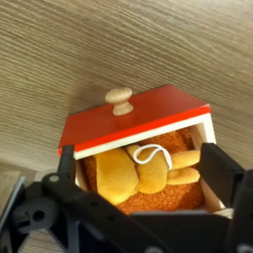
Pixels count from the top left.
Q1. How far does the surface at (78, 131) sit from the golden-orange plush animal seen at (152, 176)?
A1. 7.8cm

Q2. Which is at less depth: the open red-fronted drawer seen at (163, 106) or the surface at (103, 237)?
A2. the surface at (103, 237)

Q3. Can you tell if the golden-orange plush animal seen at (152, 176) is more than 10cm away from the camera? Reply YES or NO.
A3. YES

Q4. Camera-to-surface at (94, 232) range?
A4. 8.4cm

